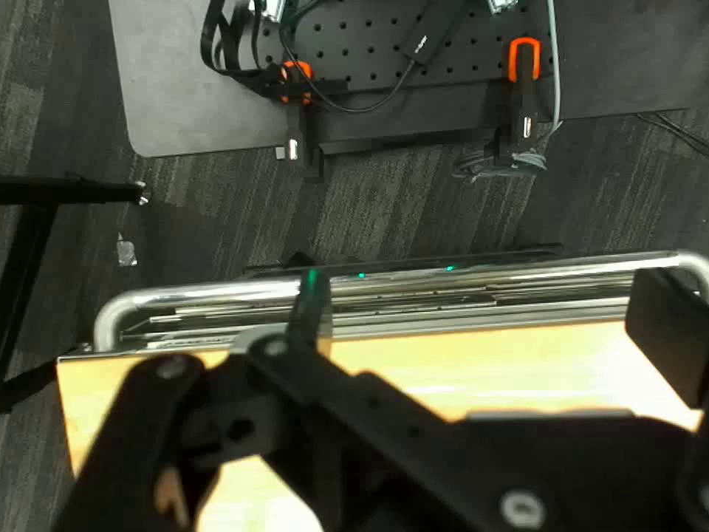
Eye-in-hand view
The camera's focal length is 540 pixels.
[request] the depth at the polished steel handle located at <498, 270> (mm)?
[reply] 549 millimetres
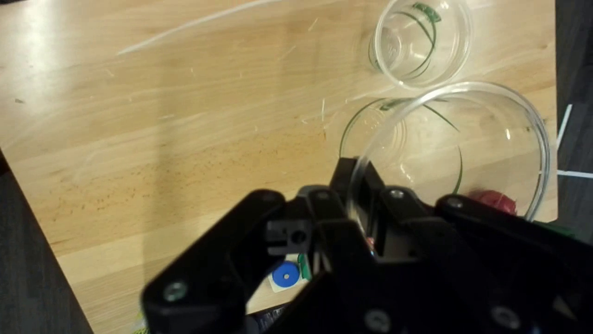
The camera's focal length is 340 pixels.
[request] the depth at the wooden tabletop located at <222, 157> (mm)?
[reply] 431 millimetres
